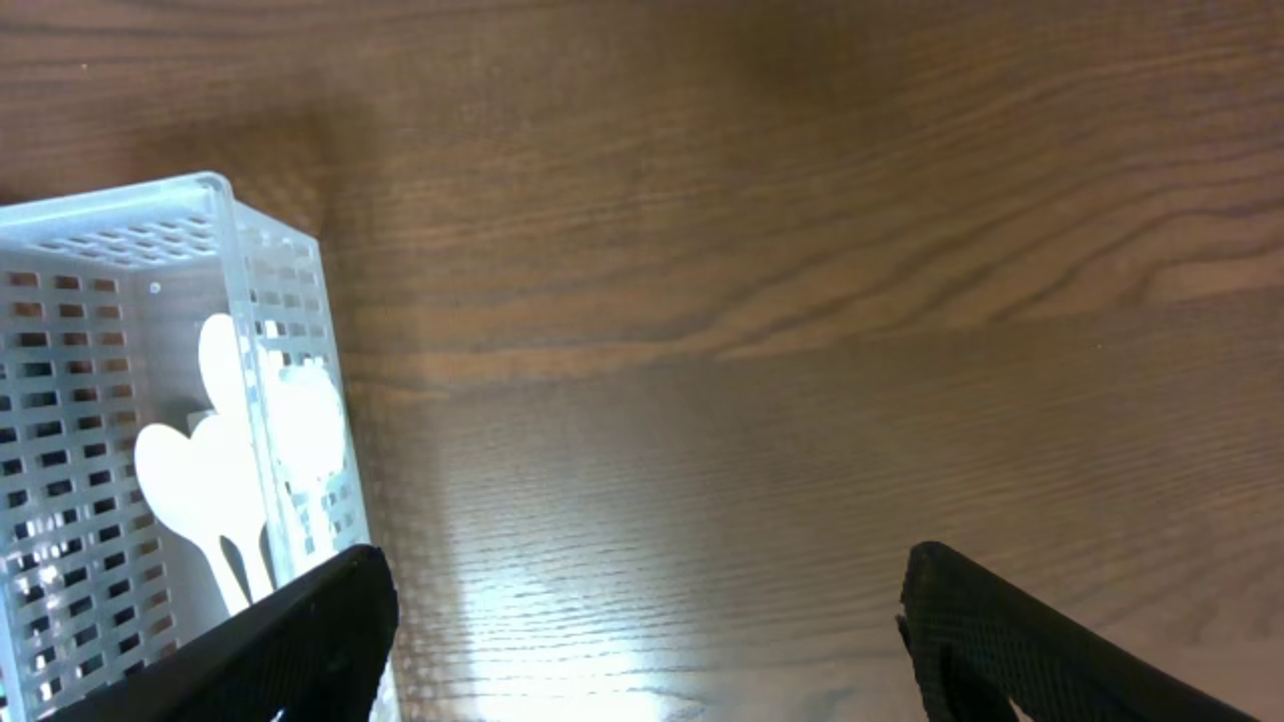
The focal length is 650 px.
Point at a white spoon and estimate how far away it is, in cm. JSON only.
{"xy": [175, 484], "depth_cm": 32.6}
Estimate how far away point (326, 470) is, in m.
0.307
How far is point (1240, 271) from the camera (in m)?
0.329
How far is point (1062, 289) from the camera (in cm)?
33.2
